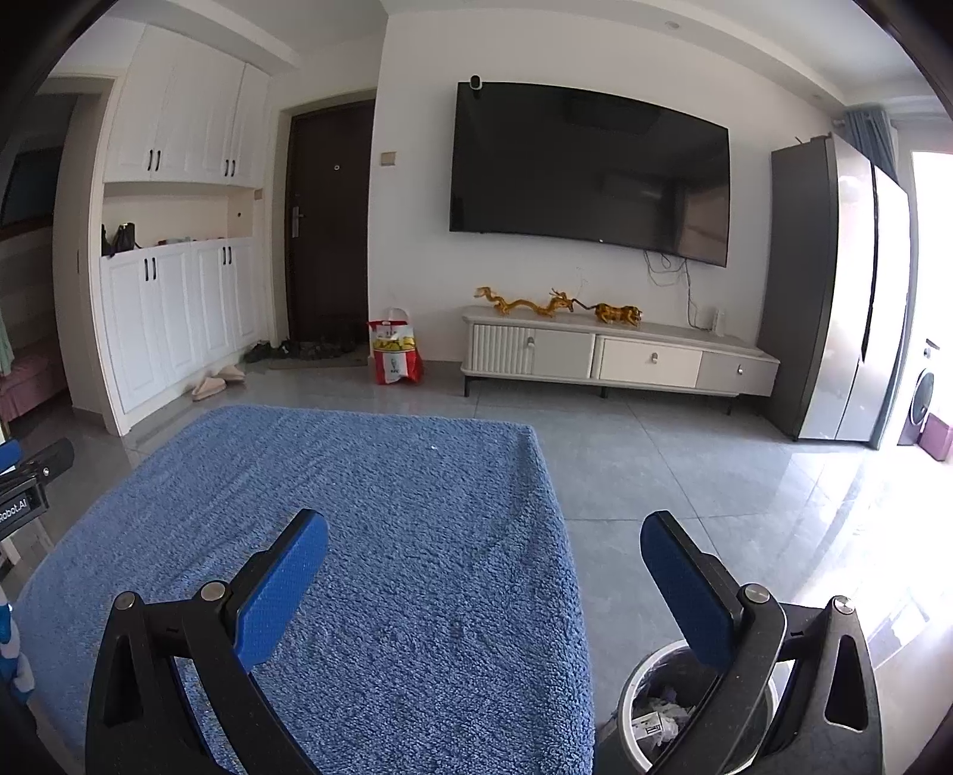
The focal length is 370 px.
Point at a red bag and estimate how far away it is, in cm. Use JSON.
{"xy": [398, 362], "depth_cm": 187.2}
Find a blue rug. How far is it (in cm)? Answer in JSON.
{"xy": [432, 647], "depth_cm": 22.5}
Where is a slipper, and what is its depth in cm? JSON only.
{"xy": [209, 386], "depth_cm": 175.6}
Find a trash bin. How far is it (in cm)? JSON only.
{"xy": [673, 666], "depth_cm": 38.9}
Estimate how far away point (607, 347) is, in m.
1.684
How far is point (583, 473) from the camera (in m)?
1.248
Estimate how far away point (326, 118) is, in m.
2.003
